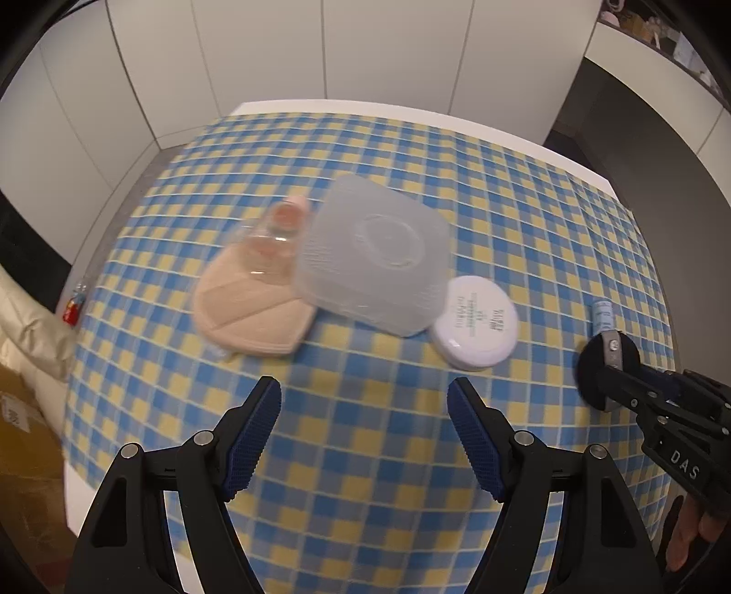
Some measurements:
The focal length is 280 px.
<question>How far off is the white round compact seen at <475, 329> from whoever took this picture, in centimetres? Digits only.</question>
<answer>14.8</answer>
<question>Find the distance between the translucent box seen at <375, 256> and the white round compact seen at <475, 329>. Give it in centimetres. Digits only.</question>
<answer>6.9</answer>
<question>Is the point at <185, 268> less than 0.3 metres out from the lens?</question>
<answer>Yes.</answer>
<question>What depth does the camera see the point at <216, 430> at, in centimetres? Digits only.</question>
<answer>7.1</answer>
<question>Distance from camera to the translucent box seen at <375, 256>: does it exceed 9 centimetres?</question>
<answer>Yes.</answer>
